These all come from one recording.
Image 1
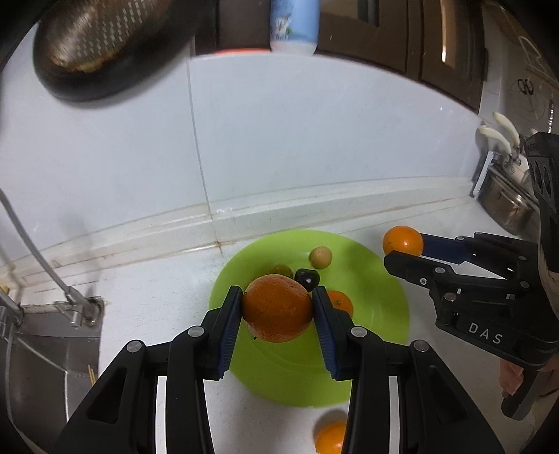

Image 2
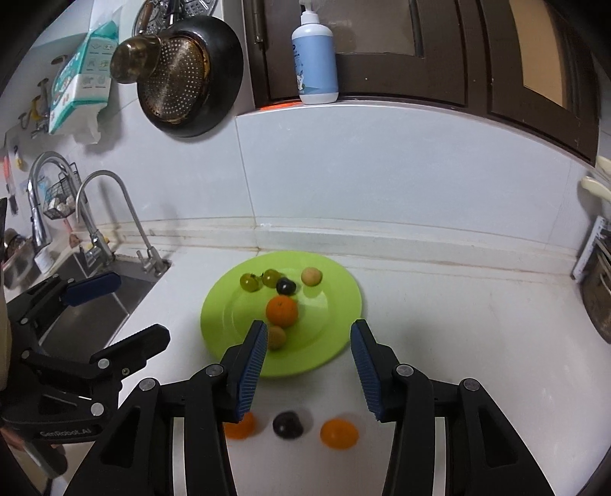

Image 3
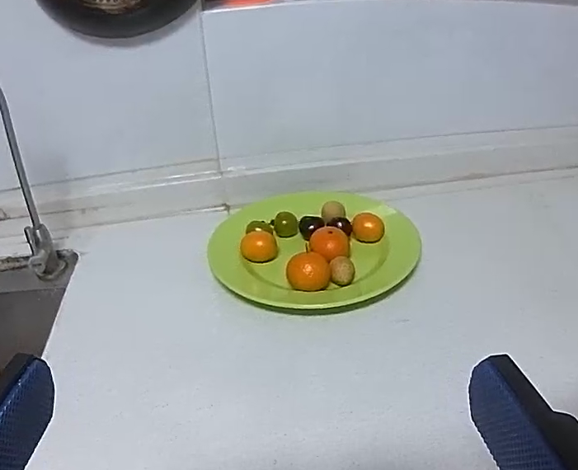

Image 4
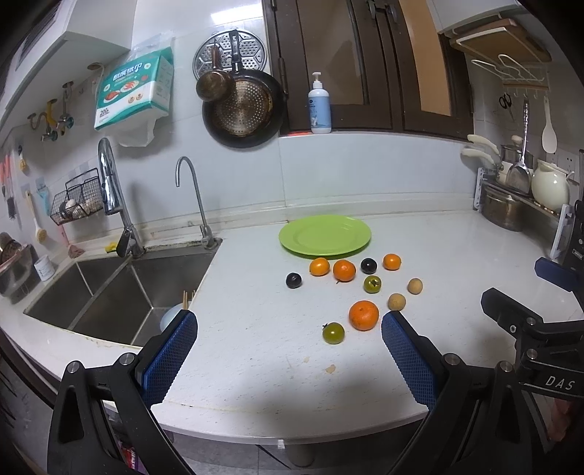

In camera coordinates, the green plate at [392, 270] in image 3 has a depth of 47.1 cm.
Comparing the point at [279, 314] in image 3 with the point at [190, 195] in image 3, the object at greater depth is the point at [190, 195] in image 3.
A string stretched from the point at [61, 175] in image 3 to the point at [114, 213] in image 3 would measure 8.6 cm.
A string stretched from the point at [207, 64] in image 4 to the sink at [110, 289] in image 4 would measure 68.2 cm.
